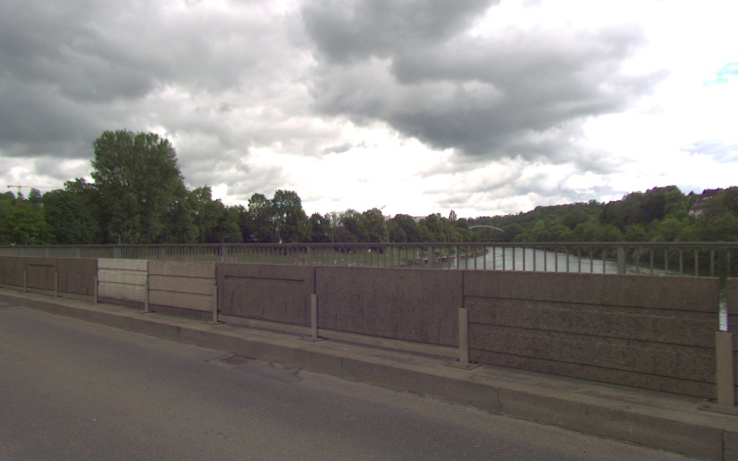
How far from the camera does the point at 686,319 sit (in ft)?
13.2

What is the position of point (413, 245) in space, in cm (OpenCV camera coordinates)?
(63, 20, 746)

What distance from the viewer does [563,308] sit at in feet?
15.0

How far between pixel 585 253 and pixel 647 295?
1.89 metres

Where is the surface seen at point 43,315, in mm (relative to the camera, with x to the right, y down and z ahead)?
(-6723, 1703, 10810)

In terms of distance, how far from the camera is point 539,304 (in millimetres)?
4722

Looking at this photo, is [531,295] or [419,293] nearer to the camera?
[531,295]

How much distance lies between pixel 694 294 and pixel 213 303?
611cm

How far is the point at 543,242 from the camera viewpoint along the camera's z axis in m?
6.28

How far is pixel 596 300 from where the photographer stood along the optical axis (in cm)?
440

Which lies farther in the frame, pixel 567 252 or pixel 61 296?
pixel 61 296

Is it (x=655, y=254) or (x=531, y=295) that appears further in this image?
(x=655, y=254)

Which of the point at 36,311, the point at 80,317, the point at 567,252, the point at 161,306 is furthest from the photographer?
the point at 36,311

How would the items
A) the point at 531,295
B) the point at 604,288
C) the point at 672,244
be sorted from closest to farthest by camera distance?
the point at 604,288 < the point at 531,295 < the point at 672,244

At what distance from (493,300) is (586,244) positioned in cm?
167

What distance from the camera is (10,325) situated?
9.64 meters

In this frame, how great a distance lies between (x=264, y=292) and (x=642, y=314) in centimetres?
460

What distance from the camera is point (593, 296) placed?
4420 millimetres

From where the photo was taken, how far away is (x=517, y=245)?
21.2 feet

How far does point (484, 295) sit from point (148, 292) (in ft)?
21.4

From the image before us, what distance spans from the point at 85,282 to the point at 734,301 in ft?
36.7

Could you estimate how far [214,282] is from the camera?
7.92 metres

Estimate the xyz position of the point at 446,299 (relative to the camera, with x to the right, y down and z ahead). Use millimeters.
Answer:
(768, 664, 5297)
